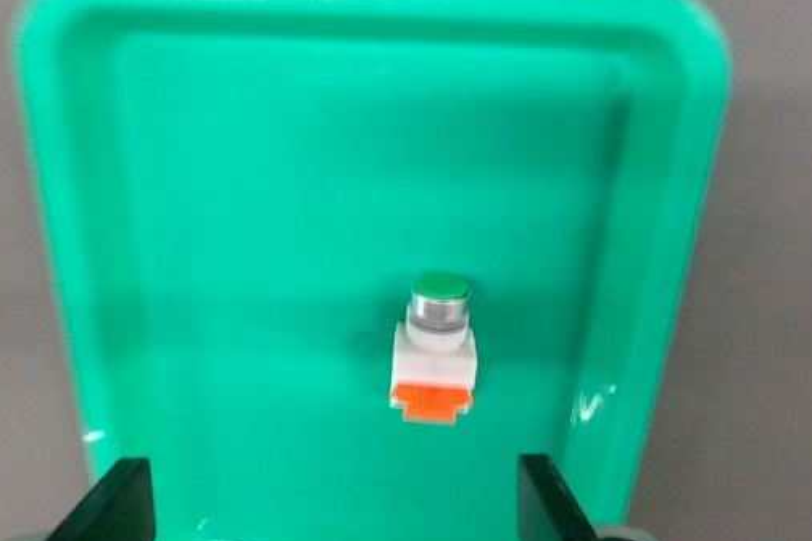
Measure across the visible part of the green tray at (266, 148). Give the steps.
Physical size ≈ 26.0 cm
Opposite edges: (59, 291), (674, 313)
Size in the image = sqrt((674 - 59)^2 + (313 - 291)^2) = 615 px
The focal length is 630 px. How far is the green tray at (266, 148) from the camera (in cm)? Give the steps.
Distance from the camera = focal length * physical size / size in the image = 630 * 26.0 / 615 = 26.6 cm
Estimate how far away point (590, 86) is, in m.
0.248
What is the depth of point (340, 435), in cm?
32.5
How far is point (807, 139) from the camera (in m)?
0.251
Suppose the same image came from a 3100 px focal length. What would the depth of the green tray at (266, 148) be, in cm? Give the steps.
Distance from the camera = focal length * physical size / size in the image = 3100 * 26.0 / 615 = 131.1 cm
